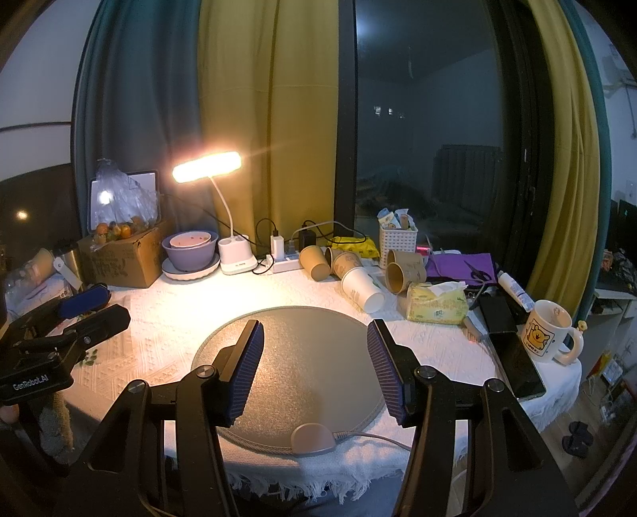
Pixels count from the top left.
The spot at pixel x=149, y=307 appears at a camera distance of 0.46 m.
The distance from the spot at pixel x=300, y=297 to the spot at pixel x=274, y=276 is 0.12 m.
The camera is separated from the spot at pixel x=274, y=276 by 0.63 m.
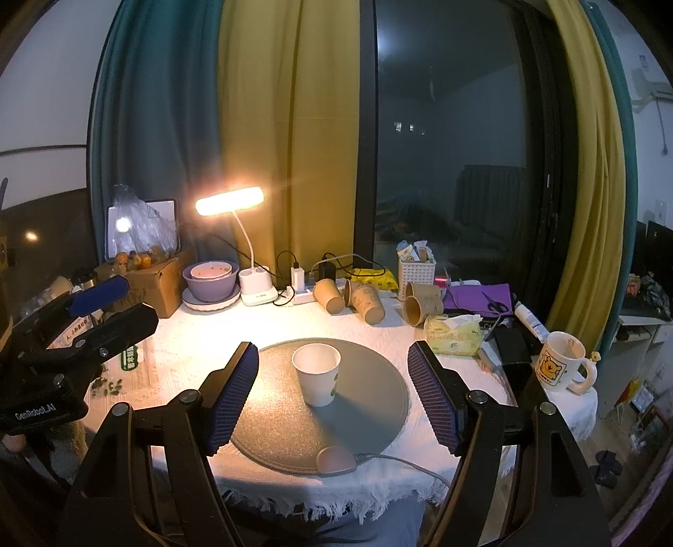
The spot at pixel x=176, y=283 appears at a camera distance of 0.62 m.
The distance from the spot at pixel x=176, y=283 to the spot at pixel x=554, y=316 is 1.42 m.
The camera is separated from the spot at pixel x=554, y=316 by 0.81 m.
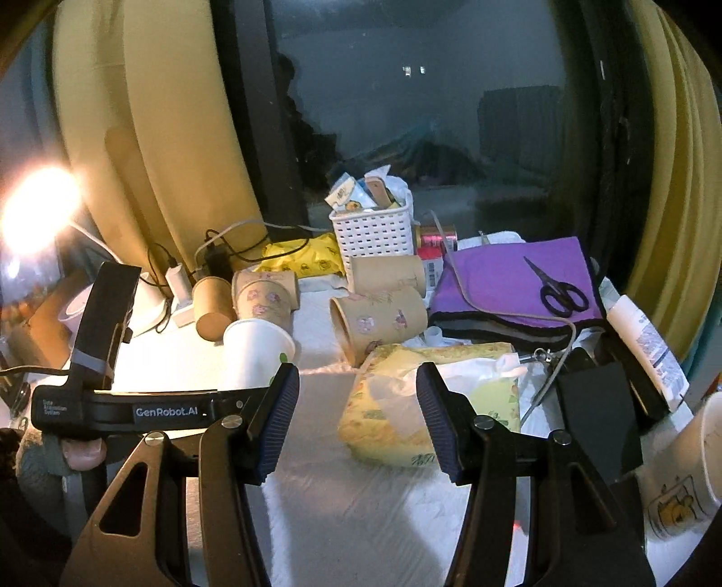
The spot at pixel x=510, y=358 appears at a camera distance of 0.16 m.
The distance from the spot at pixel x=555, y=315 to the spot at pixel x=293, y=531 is 0.30 m.
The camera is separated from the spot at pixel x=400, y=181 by 0.36 m.
